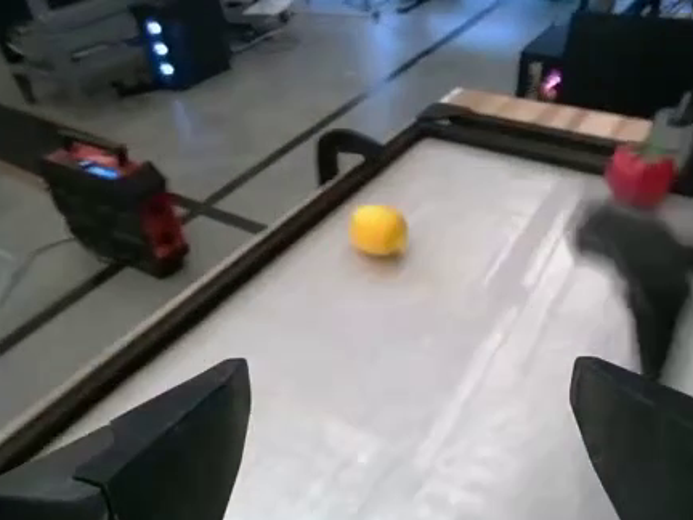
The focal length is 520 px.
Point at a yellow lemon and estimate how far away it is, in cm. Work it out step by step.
Position in the image: (377, 223)
Opposite edges: (350, 231), (406, 231)
Span in the image = 406 - 350 = 56 px
True span ~ 5.8 cm
Distance from the camera = focal length * true span / span in the image = 520 * 5.8 / 56 = 53.9 cm
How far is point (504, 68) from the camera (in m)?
3.178
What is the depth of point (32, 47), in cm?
303.3
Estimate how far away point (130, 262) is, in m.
1.922
